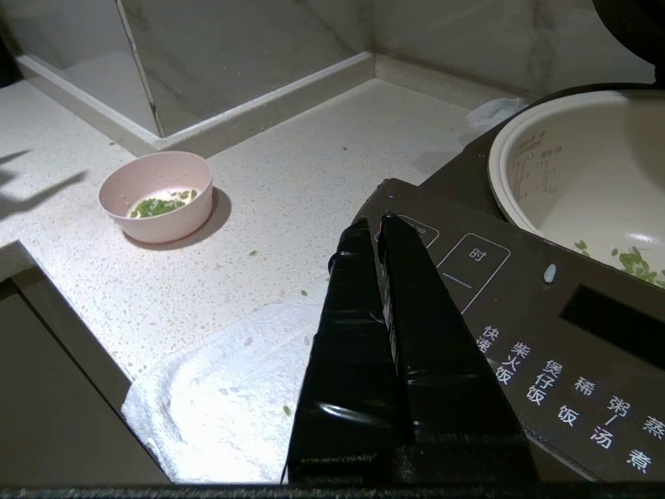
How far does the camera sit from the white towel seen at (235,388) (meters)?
Approximately 0.341 metres.
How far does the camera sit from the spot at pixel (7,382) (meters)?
Approximately 0.577 metres.
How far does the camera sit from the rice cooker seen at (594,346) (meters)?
Approximately 0.134 metres.
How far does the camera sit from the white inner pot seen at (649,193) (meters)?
Approximately 0.342 metres.
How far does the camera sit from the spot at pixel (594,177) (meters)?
Approximately 0.342 metres.
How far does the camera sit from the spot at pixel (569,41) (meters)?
Approximately 0.546 metres.
